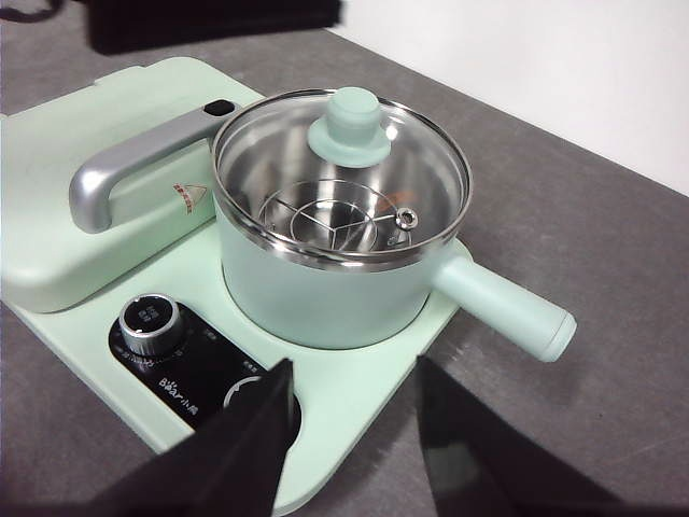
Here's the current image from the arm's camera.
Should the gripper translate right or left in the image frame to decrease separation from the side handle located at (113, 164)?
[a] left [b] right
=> a
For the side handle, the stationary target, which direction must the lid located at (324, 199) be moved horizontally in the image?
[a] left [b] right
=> a
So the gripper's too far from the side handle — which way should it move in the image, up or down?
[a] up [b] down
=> a
